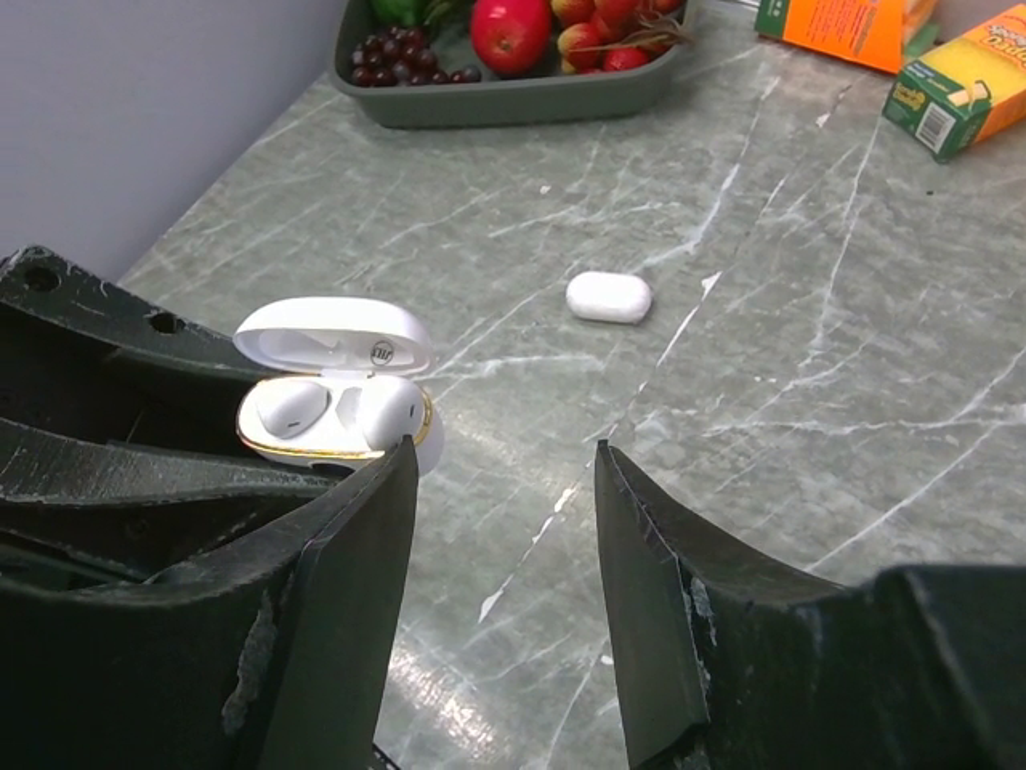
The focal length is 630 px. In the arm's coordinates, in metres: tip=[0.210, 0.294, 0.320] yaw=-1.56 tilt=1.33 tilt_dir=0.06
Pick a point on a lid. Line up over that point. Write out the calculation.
Lid: at (305, 332)
Going straight down, the gripper lands at: (615, 605)
Error right in the picture ≈ -0.052 m
Error up in the picture ≈ 0.035 m
Picture right, in the arm's axes = (cos(yaw), sin(yaw)) = (cos(-1.56), sin(-1.56)) = (0.011, -1.000)
Picture up, in the arm's axes = (-sin(yaw), cos(yaw)) = (1.000, 0.011)
Move = error right × picture right + error up × picture up = -0.052 × (0.011, -1.000) + 0.035 × (1.000, 0.011) = (0.034, 0.052) m
Target = tip + move = (0.210, 0.294) + (0.034, 0.052) = (0.244, 0.346) m
Distance to move = √(0.034² + 0.052²) = 0.062 m
Lined up before moving (within 0.02 m)? 0.062 ≥ 0.02, so no
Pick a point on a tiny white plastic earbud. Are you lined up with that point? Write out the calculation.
Tiny white plastic earbud: at (290, 405)
Going straight down, the gripper lands at: (615, 605)
Error right in the picture ≈ -0.057 m
Error up in the picture ≈ 0.018 m
Picture right, in the arm's axes = (cos(yaw), sin(yaw)) = (cos(-1.56), sin(-1.56)) = (0.011, -1.000)
Picture up, in the arm's axes = (-sin(yaw), cos(yaw)) = (1.000, 0.011)
Move = error right × picture right + error up × picture up = -0.057 × (0.011, -1.000) + 0.018 × (1.000, 0.011) = (0.017, 0.057) m
Target = tip + move = (0.210, 0.294) + (0.017, 0.057) = (0.227, 0.351) m
Distance to move = √(0.017² + 0.057²) = 0.059 m
Lined up (within 0.02 m)? 0.059 ≥ 0.02, so no
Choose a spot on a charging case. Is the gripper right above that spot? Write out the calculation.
Charging case: at (337, 340)
Going straight down, the gripper lands at: (615, 605)
Error right in the picture ≈ -0.045 m
Error up in the picture ≈ 0.033 m
Picture right, in the arm's axes = (cos(yaw), sin(yaw)) = (cos(-1.56), sin(-1.56)) = (0.011, -1.000)
Picture up, in the arm's axes = (-sin(yaw), cos(yaw)) = (1.000, 0.011)
Move = error right × picture right + error up × picture up = -0.045 × (0.011, -1.000) + 0.033 × (1.000, 0.011) = (0.033, 0.045) m
Target = tip + move = (0.210, 0.294) + (0.033, 0.045) = (0.243, 0.339) m
Distance to move = √(0.033² + 0.045²) = 0.056 m
Lined up (within 0.02 m)? 0.056 ≥ 0.02, so no
